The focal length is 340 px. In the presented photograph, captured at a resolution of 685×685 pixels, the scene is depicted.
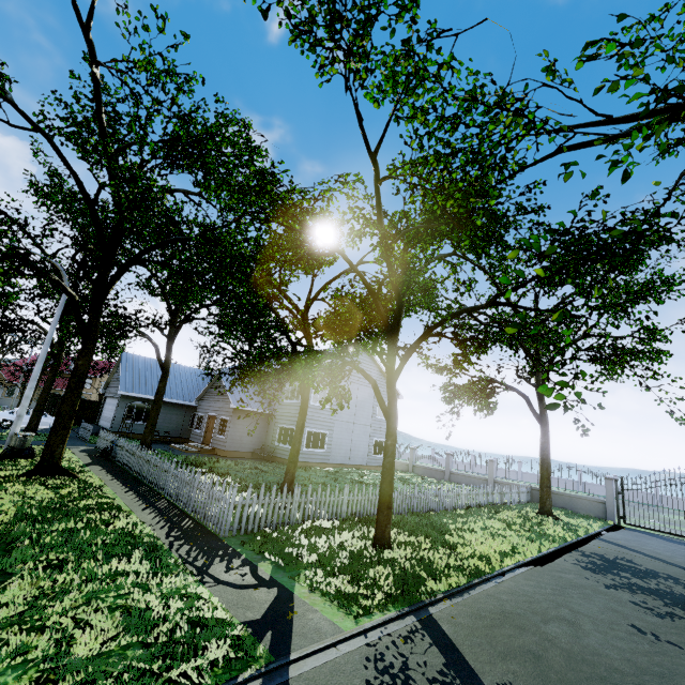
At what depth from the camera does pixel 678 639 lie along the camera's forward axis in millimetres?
6293

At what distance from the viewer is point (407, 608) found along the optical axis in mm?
5977

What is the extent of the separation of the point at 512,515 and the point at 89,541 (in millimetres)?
16119

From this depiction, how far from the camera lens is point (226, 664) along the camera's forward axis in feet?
13.2

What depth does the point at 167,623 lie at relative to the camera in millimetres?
4473

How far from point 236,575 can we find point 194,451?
18433 mm

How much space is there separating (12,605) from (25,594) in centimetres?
47

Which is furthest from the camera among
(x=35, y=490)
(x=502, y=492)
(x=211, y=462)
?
(x=502, y=492)

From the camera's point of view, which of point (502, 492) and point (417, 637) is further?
point (502, 492)

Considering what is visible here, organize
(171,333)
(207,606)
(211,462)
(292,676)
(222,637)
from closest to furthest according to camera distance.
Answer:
(292,676)
(222,637)
(207,606)
(211,462)
(171,333)

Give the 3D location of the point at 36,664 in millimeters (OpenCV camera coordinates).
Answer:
(-3260, 3432, 3654)

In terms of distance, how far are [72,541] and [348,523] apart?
6619 millimetres

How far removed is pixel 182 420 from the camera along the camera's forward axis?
2880 cm

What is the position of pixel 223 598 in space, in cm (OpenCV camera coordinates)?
(-189, 406, 543)

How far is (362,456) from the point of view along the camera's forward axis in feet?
86.5

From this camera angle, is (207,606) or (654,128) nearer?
(654,128)

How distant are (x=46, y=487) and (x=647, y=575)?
18.1 metres

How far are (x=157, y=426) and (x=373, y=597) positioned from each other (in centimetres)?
2629

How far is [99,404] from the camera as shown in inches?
1232

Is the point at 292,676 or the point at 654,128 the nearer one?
the point at 654,128

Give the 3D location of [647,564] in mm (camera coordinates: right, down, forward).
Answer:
(10099, 7366, 11359)

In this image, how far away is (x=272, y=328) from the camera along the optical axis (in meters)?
12.4

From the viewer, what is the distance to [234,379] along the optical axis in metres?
14.2
